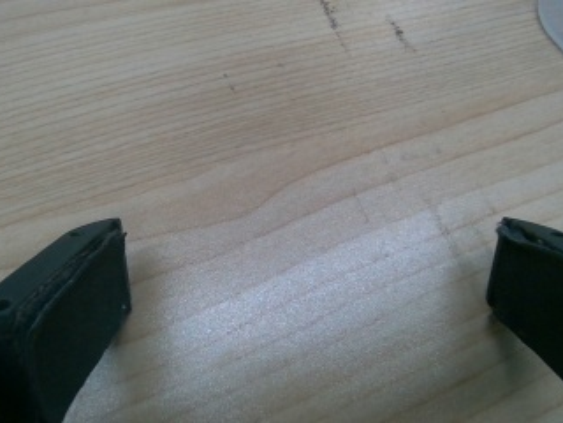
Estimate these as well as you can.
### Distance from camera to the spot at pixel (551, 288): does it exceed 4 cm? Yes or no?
Yes.

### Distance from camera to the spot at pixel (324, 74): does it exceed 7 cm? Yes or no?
Yes.

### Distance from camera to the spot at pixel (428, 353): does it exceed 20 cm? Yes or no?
No.

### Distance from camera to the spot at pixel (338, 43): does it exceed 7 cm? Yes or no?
Yes.

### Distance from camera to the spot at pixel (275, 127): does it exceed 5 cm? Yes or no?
Yes.

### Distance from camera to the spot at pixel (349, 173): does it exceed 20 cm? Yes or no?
No.

